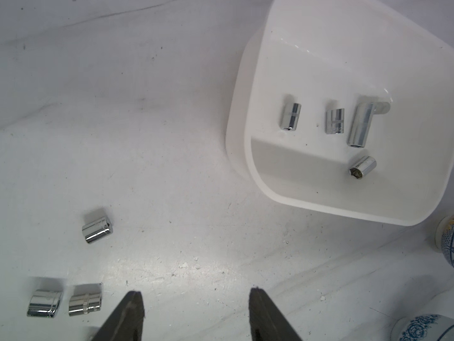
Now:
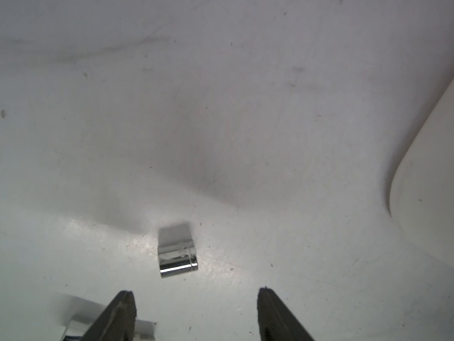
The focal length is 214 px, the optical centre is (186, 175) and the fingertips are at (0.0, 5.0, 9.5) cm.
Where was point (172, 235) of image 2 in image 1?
[93, 217]
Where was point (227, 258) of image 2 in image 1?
[136, 224]
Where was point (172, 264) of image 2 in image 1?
[93, 233]
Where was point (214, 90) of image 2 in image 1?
[93, 123]
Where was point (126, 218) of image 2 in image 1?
[58, 214]
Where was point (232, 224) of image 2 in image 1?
[132, 200]
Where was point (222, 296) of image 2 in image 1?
[142, 252]
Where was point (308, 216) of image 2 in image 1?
[183, 183]
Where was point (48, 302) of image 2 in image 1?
[17, 284]
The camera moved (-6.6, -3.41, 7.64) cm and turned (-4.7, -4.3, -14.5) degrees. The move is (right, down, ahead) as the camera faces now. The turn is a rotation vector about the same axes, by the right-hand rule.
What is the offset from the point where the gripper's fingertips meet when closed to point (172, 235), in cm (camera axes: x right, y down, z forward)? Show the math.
In image 1: (93, 217)
Lens distortion: small
With the camera's turn undone = (93, 217) rotated by (4.7, 4.3, 14.5) degrees = (107, 177)
Parallax in x = 107 − 172 = -65 px
Pixels from centre = 107 − 186 = -79 px
Depth = (focal length × move right − pixels from centre × move ahead) / parallax = (214 × (-6.6) − (-79) × 7.64) / (-65) = (-1412.4 − (-603.56)) / (-65) = -808.84 / (-65) = 12.4 cm
Right of the camera ≈ -0.8 cm
Down from the camera ≈ 3.3 cm
Offset = (right, down, depth) − fingertips = (-0.8, 3.3, 12.4) − (0.0, 5.0, 9.5) = (-0.8, -1.7, 2.9) cm
Would closing now pinch that exact spot? no
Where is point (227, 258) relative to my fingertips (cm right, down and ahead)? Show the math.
In image 1: (136, 224)
Lens distortion: small
With the camera's turn undone = (136, 224) rotated by (4.7, 4.3, 14.5) degrees = (145, 194)
Parallax in x = 145 − 227 = -82 px
Pixels from centre = 145 − 186 = -41 px
Depth = (focal length × move right − pixels from centre × move ahead) / parallax = (214 × (-6.6) − (-41) × 7.64) / (-82) = (-1412.4 − (-313.24)) / (-82) = -1099.16 / (-82) = 13.4 cm
Right of the camera ≈ 2.5 cm
Down from the camera ≈ 4.9 cm
Offset = (right, down, depth) − fingertips = (2.5, 4.9, 13.4) − (0.0, 5.0, 9.5) = (2.5, -0.1, 3.9) cm
Would closing now pinch that exact spot? no
